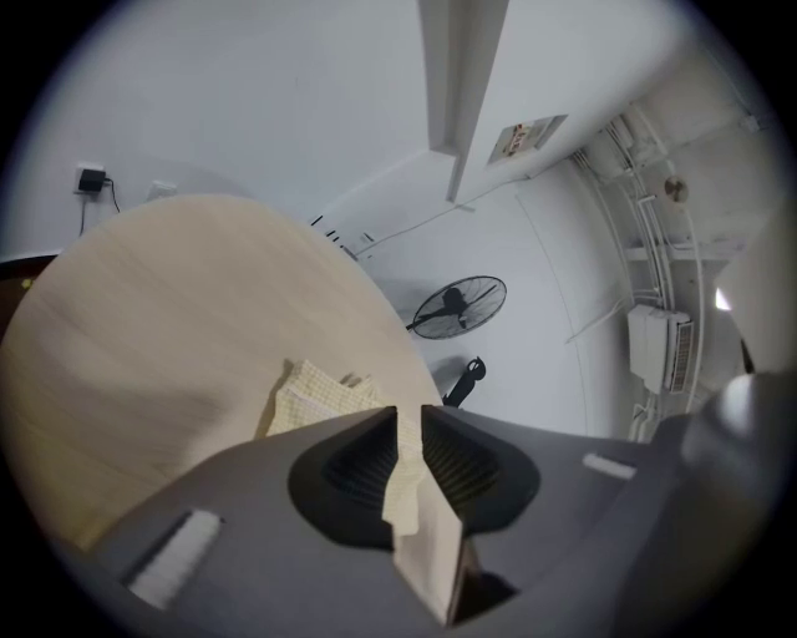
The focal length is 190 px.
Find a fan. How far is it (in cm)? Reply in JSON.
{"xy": [468, 302], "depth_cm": 135.8}
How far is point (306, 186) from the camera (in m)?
0.714
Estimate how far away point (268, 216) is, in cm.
27.0
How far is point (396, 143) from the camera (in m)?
0.715
